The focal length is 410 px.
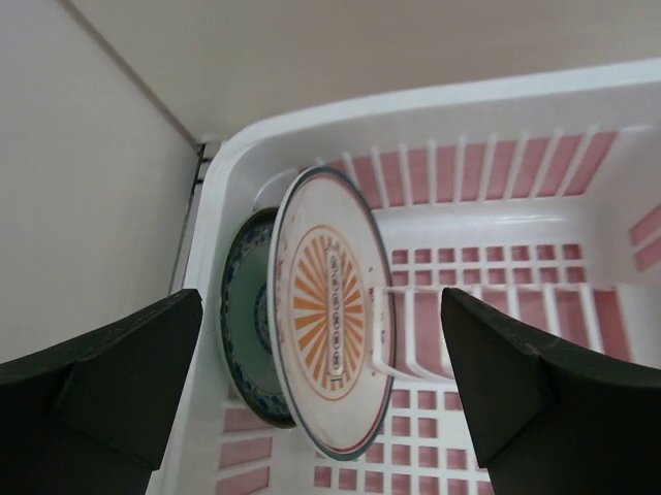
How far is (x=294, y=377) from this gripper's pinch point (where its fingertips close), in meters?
0.071

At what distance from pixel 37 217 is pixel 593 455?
0.395m

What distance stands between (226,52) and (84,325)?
0.938 ft

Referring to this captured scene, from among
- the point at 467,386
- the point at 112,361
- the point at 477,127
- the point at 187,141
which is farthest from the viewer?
the point at 187,141

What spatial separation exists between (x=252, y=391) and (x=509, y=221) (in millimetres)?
247

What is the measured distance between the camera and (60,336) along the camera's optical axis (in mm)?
350

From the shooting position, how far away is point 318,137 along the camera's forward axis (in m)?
0.270

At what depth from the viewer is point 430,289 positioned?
31.4 centimetres

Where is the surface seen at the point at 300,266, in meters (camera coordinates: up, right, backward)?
(-0.007, -0.019, -0.228)

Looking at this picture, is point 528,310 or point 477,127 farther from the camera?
point 528,310

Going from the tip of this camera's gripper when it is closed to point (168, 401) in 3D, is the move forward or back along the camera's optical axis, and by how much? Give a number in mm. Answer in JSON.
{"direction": "back", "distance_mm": 26}

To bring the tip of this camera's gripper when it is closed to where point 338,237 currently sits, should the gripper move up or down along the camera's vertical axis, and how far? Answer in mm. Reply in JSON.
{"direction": "up", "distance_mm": 27}

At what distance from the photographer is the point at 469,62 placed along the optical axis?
35.0cm

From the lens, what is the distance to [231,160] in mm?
265

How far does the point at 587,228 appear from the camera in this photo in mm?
320

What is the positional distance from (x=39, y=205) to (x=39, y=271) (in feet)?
0.180

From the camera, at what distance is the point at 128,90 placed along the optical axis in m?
0.424

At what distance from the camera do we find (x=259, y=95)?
41.7 cm

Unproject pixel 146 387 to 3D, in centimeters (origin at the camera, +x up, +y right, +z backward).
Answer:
(-3.6, -5.1, -10.9)

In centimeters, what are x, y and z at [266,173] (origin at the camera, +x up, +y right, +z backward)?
(5.7, -4.8, -28.9)

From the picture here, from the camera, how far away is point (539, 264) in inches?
12.65

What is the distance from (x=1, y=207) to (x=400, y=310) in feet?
1.035

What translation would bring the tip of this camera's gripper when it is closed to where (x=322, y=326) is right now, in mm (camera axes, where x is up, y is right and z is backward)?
(-28, -1, -95)

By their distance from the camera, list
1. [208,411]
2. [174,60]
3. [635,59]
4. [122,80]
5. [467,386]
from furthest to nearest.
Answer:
[122,80], [174,60], [635,59], [208,411], [467,386]

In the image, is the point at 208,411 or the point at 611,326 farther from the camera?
the point at 611,326

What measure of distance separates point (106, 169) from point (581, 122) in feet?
1.340
